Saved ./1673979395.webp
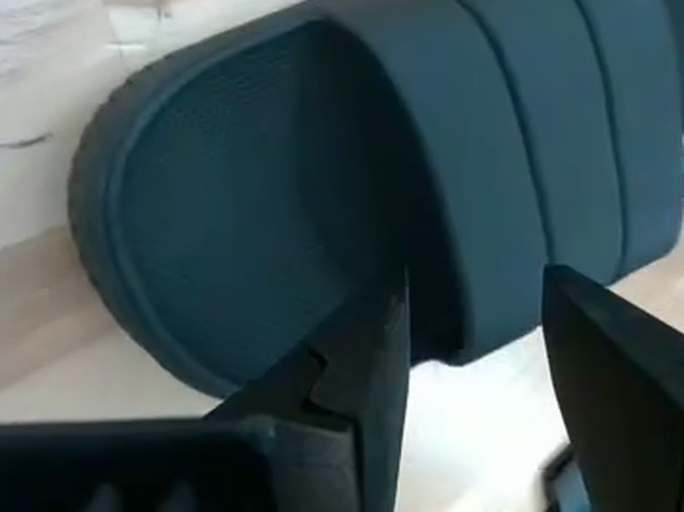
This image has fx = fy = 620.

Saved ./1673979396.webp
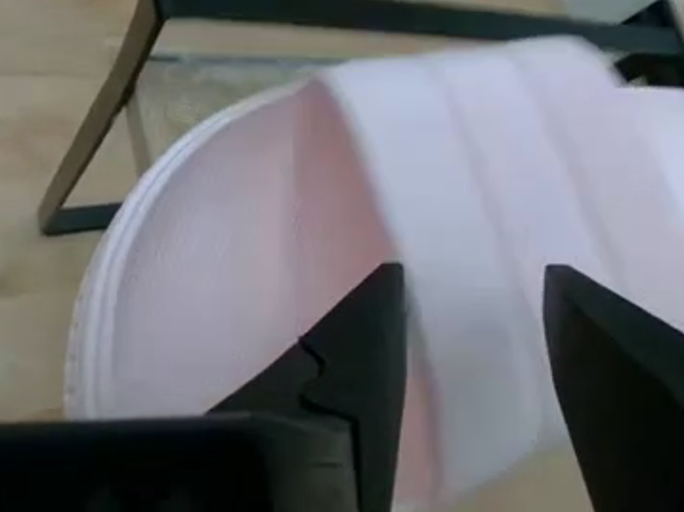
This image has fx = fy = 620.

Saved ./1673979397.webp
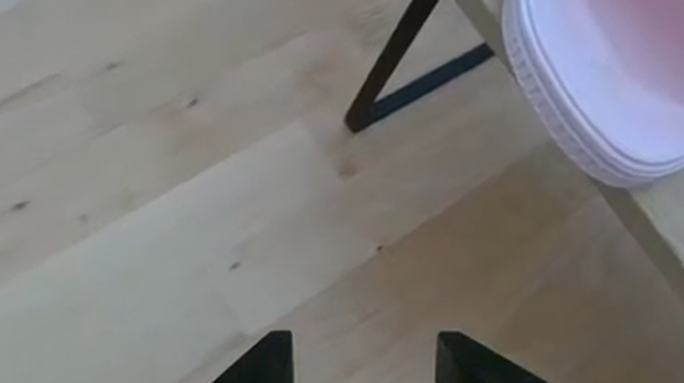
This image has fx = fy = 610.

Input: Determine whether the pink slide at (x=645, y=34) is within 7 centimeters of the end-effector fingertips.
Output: no
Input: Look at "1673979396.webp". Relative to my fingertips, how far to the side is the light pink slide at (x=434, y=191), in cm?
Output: With respect to the gripper tips, the lateral displacement of the light pink slide at (x=434, y=191) is 0.7 centimeters left.
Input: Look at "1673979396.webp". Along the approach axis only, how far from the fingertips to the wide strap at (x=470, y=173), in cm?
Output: The forward distance from the fingertips along the tool axis to the wide strap at (x=470, y=173) is 1.9 centimeters.
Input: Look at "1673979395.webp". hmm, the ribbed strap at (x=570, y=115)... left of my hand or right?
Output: Aligning the TCP with the ribbed strap at (x=570, y=115) requires a shift to the right.
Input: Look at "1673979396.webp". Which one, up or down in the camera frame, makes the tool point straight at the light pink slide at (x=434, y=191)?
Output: Aiming the end effector at the light pink slide at (x=434, y=191) requires, in the camera image, a move up.
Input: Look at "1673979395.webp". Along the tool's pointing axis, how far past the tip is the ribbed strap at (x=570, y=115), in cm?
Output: Ignoring sideways offset, the ribbed strap at (x=570, y=115) is ahead of the fingertips along the tool axis by 3.4 centimeters.
